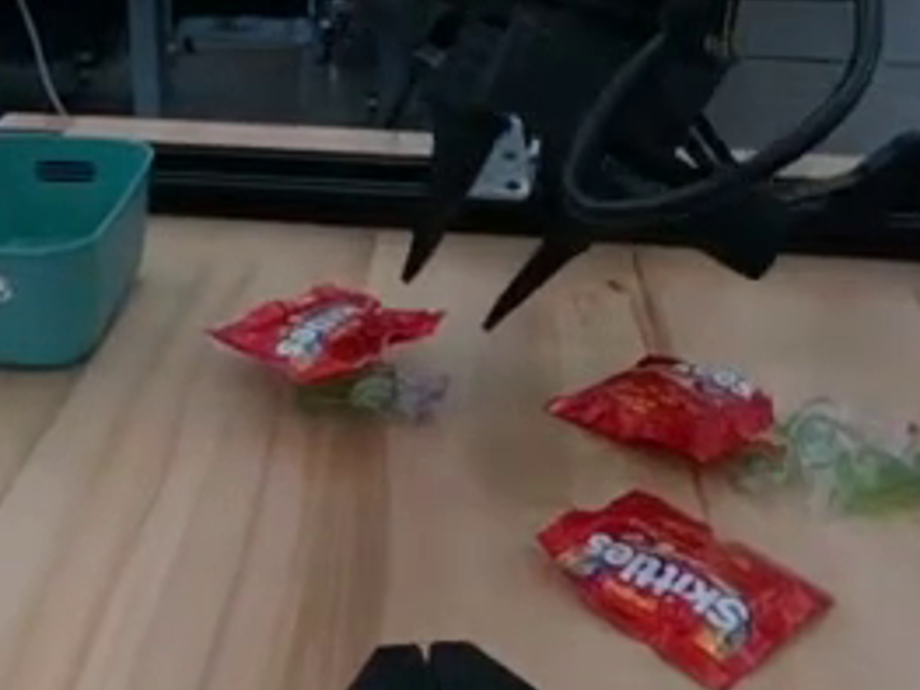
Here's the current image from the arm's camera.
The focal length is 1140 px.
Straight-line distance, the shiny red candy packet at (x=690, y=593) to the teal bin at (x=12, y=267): 29.1 cm.
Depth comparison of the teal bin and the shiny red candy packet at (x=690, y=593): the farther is the teal bin.
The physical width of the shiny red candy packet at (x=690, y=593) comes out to 8.0 cm.
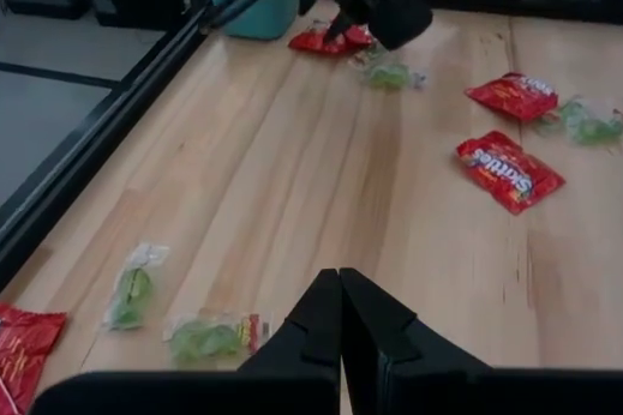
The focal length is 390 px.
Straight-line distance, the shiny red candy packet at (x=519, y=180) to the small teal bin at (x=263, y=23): 34.9 cm.
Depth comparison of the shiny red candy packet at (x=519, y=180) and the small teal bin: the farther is the small teal bin.
